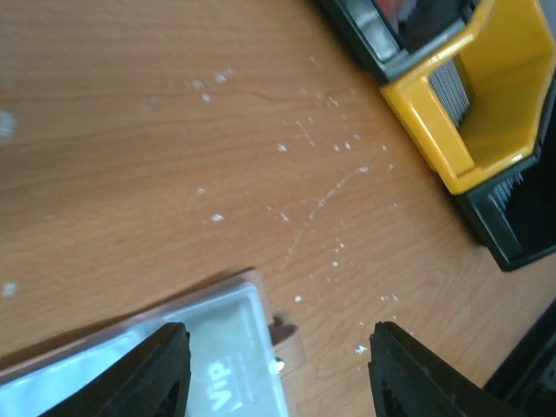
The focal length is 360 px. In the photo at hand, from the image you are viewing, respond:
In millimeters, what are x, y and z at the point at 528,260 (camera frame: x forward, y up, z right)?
(354, -51, 248)

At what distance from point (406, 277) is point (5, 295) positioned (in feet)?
0.921

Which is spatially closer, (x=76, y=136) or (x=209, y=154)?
(x=76, y=136)

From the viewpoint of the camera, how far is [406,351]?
0.240 ft

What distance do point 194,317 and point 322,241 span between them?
10.9 cm

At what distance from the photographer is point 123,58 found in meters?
0.186

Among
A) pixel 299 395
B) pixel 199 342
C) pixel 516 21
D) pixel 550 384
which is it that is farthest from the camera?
pixel 550 384

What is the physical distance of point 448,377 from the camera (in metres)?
0.063

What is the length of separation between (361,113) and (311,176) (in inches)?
3.15

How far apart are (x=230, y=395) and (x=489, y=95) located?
1.198 feet

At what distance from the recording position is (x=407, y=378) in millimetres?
71

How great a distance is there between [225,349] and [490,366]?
33.8 centimetres

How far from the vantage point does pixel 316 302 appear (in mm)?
251

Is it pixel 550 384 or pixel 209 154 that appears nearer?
pixel 209 154

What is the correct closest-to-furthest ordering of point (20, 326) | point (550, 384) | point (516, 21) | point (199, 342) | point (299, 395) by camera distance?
point (20, 326) → point (199, 342) → point (299, 395) → point (516, 21) → point (550, 384)

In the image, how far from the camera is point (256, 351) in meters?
0.209

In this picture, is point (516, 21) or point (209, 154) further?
point (516, 21)

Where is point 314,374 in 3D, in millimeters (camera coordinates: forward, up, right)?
(245, -114, 25)

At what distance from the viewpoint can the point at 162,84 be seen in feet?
0.647

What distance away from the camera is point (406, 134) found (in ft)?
1.075

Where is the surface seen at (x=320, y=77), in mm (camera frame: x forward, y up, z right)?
(269, 97, 31)

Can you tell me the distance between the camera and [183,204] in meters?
0.199

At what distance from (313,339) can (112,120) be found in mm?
185
